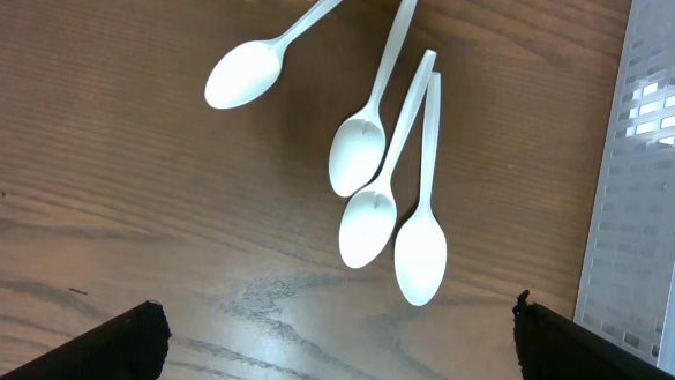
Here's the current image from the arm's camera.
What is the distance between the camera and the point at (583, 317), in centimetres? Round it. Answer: 27 centimetres
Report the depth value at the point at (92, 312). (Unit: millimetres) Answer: 265 millimetres
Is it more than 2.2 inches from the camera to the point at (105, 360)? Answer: yes
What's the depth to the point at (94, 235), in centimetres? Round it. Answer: 27 centimetres
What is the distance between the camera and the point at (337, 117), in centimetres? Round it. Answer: 28 centimetres
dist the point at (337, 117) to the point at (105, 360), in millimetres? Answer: 227 millimetres
